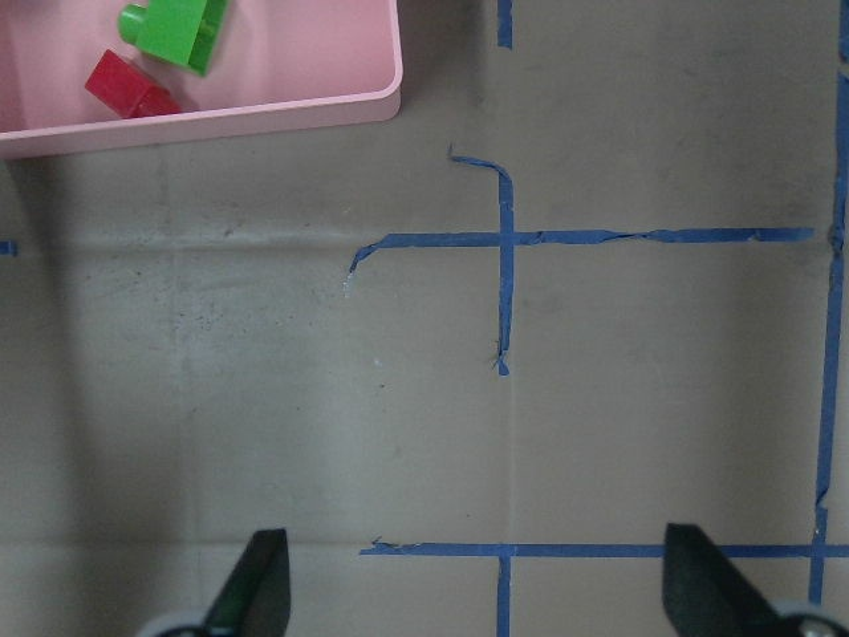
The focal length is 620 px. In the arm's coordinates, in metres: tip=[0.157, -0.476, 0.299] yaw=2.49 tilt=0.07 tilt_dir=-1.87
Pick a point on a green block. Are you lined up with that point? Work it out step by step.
Green block: pixel (175, 32)
Going straight down, the gripper lands at: (455, 378)
Offset right in the picture ≈ -0.181 m
Offset up in the picture ≈ 0.243 m
Picture right, in the arm's axes = (cos(yaw), sin(yaw)) = (cos(2.49), sin(2.49)) = (-0.795, 0.606)
Picture up, in the arm's axes = (-sin(yaw), cos(yaw)) = (-0.606, -0.795)
Move = offset right * picture right + offset up * picture up = -0.181 * (-0.795, 0.606) + 0.243 * (-0.606, -0.795) = (-0.003, -0.303) m
Goal = tip + move = (0.157, -0.476) + (-0.003, -0.303) = (0.154, -0.779) m
Length of the move = sqrt((-0.003)^2 + (-0.303)^2) = 0.303 m
Lined up (within 0.02 m)? 0.303 >= 0.02, so no
